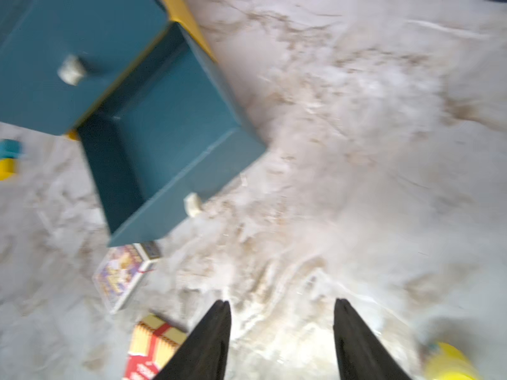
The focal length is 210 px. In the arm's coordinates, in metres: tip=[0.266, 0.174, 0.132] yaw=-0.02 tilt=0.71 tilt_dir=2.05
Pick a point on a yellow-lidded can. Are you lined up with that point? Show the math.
Yellow-lidded can: pixel (448, 364)
Spot straight below the gripper: (330, 264)
Offset right in the image: about 0.083 m
Offset up in the image: about -0.053 m
Image right, in the arm's axes = (cos(yaw), sin(yaw)) = (cos(-0.02), sin(-0.02)) = (1.000, -0.020)
Image up, in the arm's axes = (-sin(yaw), cos(yaw)) = (0.020, 1.000)
Move = offset right * image right + offset up * image up = 0.083 * (1.000, -0.020) + (-0.053) * (0.020, 1.000) = (0.082, -0.055) m
Goal = tip + move = (0.266, 0.174) + (0.082, -0.055) = (0.348, 0.119) m
Distance to move = sqrt(0.082^2 + (-0.055)^2) = 0.099 m
Lined up (within 0.02 m)? 0.099 >= 0.02, so no
